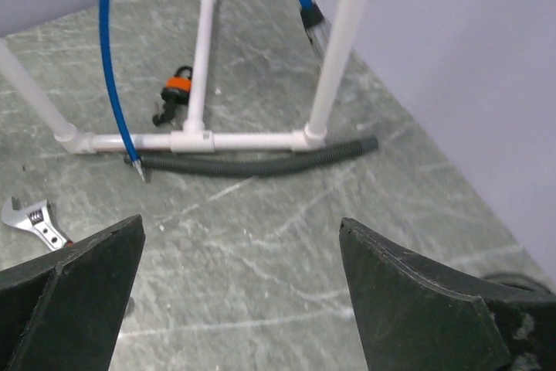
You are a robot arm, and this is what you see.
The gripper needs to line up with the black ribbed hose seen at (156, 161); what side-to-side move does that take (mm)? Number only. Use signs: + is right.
-143
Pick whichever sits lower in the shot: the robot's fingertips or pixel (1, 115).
the robot's fingertips
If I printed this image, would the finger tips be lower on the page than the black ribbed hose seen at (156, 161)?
yes
